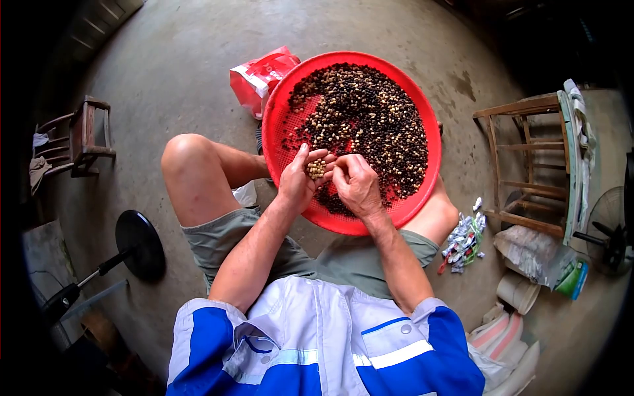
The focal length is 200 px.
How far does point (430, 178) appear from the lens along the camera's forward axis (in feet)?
1.650

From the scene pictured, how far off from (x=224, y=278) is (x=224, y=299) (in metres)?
0.037

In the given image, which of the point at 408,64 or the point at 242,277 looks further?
the point at 408,64

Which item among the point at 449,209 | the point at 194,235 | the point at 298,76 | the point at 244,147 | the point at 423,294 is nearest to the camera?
the point at 194,235

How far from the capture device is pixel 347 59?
0.427 m

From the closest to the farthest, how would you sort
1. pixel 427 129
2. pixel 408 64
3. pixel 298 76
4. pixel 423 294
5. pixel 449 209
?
pixel 423 294 < pixel 298 76 < pixel 449 209 < pixel 427 129 < pixel 408 64

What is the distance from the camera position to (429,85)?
76.6 cm

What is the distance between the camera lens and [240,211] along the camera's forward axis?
1.195 ft

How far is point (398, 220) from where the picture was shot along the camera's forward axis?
48.4cm

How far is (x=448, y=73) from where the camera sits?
77.3 cm

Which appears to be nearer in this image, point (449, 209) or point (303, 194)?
point (303, 194)

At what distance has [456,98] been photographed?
806mm

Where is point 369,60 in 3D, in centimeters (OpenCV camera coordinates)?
(10.1, -36.7, 43.3)

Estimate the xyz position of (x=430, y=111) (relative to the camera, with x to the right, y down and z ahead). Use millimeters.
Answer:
(269, -244, 469)

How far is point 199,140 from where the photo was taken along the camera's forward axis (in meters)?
0.276

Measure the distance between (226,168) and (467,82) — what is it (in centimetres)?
121.6

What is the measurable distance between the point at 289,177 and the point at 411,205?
1.068 feet

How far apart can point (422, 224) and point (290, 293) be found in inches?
13.81

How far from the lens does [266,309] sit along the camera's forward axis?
1.028 feet

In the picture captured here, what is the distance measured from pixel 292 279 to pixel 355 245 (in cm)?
25.2

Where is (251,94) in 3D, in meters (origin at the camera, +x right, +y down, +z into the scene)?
(-0.275, -0.365, 0.591)

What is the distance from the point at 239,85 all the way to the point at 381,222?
0.617 m

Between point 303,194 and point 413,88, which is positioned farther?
point 413,88
